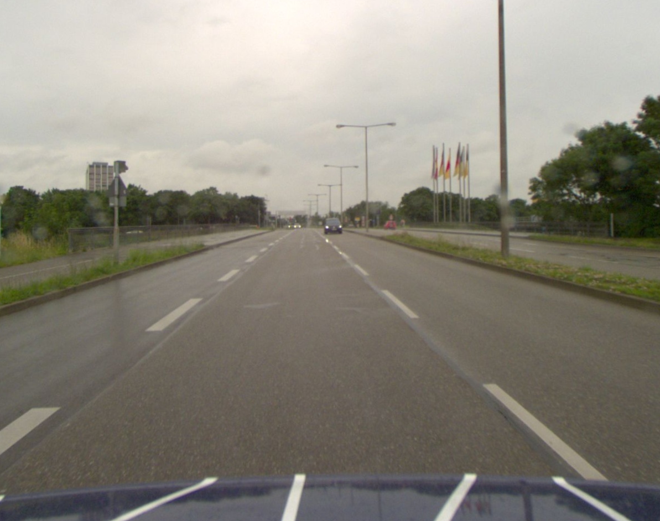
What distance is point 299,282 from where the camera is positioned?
13.2 m

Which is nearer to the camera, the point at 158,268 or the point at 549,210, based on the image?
the point at 158,268

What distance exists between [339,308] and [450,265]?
8.17 m

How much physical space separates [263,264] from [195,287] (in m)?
5.72

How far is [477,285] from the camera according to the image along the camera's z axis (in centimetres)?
1218

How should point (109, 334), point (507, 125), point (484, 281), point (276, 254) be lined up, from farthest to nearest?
1. point (276, 254)
2. point (507, 125)
3. point (484, 281)
4. point (109, 334)

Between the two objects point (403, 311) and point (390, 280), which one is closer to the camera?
point (403, 311)

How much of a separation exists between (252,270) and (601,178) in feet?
94.2

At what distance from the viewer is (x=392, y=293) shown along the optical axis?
11.0 metres

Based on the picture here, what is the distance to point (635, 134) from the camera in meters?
33.3

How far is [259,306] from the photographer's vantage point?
388 inches

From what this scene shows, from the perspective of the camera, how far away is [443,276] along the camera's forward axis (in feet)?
45.0

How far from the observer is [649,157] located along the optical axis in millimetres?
32030

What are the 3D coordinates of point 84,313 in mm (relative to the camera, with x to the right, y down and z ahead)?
(-4780, 1020, 9603)

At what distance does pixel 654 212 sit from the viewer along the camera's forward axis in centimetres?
3369

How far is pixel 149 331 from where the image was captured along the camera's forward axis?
7.82 m

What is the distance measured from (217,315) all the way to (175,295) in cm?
281

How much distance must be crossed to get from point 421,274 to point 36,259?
1411cm

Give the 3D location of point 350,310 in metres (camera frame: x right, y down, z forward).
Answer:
(0.33, 0.87, 9.14)

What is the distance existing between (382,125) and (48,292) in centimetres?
4028

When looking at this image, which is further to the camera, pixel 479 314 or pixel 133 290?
pixel 133 290

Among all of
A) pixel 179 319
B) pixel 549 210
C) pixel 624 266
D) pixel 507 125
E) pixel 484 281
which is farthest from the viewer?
pixel 549 210

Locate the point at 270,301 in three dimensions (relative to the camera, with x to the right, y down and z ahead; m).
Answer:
(-1.26, 0.82, 10.40)
